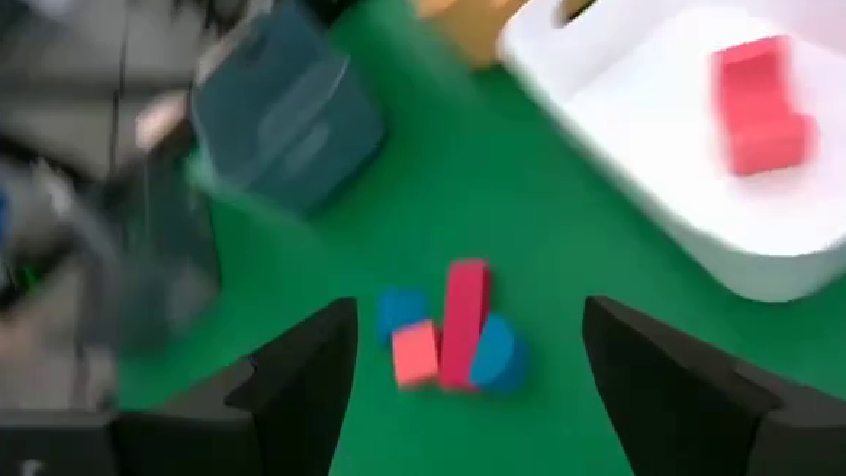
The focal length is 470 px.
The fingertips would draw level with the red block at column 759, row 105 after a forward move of 13.9 cm.
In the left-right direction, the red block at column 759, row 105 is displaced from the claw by 15.4 cm to the right.
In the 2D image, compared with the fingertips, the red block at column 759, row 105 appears higher.
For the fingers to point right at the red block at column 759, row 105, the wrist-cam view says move up.
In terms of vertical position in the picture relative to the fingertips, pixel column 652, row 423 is further down.
